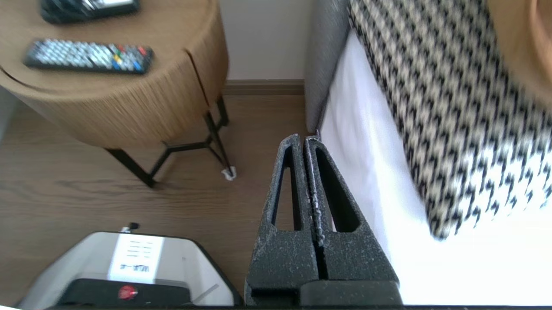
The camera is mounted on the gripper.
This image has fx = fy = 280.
What's the spatial distance between pixel column 52, row 241 and pixel column 225, row 178 (mm)? Digits only.
555

Can you tell if pixel column 13, row 165 is more than 2000 mm away from the camera?
No.

Where along the depth axis is pixel column 89, row 157, counting from the camera (mm)? Digits only.
1006

Find the depth of pixel column 419, row 33. [mm] Digits only.
387

Compare the depth of pixel column 389, row 240 and pixel column 52, row 241; which is closer to the camera?
pixel column 389, row 240

Depth of pixel column 225, row 178 from the viewer (mm)? Digits only.
973

